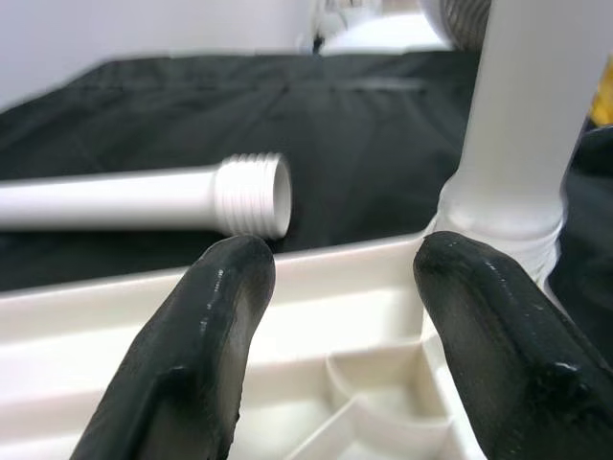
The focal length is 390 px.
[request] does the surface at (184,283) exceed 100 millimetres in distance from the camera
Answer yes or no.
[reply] No.
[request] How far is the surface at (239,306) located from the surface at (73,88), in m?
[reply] About 0.613 metres.
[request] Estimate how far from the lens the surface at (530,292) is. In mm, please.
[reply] Looks like 66 millimetres.
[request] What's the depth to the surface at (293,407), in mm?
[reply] About 162 millimetres from the camera.
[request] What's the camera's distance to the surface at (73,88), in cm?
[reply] Roughly 54.8 centimetres from the viewpoint.
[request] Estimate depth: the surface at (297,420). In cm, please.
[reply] It's 15.9 centimetres away.
